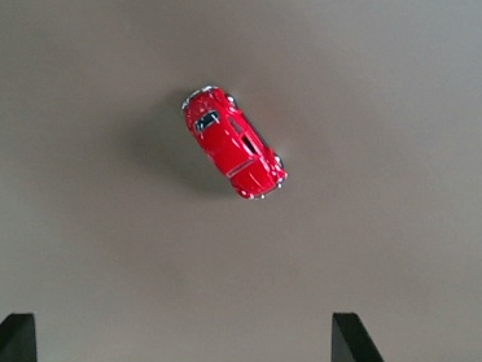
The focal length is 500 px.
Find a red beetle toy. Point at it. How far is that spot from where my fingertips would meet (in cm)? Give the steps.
Where the fingertips would meet: pixel (185, 322), depth ≈ 16.4 cm
Red beetle toy: pixel (219, 126), depth ≈ 41.7 cm
Forward = object depth - fingertip depth = 41.7 - 16.4 = 25.3 cm
Right of the fingertips ≈ 1.3 cm
Down from the fingertips ≈ -6.7 cm
Total distance = √(forward² + right² + down²) = √(25.3² + 1.3² + (-6.7)²) = 26.2 cm
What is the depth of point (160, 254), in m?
0.510
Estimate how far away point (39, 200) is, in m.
0.515
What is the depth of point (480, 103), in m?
0.402
